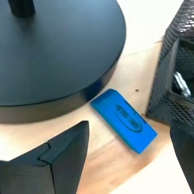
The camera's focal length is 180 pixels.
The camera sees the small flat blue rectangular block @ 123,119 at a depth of 120 mm.
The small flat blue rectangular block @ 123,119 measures 21 mm across.
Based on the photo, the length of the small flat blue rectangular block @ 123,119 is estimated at 48 mm.
